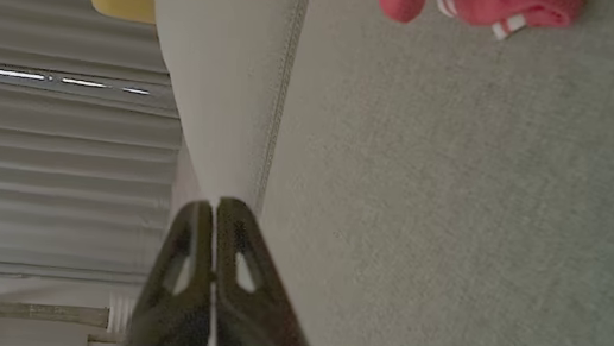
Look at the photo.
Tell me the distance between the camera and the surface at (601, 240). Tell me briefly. Roughly 154 mm from the viewpoint.
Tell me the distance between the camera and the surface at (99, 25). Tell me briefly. Roughly 3472 mm from the viewpoint.
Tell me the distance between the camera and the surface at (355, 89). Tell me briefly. Roughly 285 mm from the viewpoint.
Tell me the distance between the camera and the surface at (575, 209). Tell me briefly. Roughly 161 mm from the viewpoint.
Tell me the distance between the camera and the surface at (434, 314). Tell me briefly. Roughly 207 mm from the viewpoint.
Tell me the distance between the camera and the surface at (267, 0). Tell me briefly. Roughly 602 mm from the viewpoint.
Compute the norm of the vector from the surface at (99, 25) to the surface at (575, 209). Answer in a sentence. My estimate is 3693 mm.
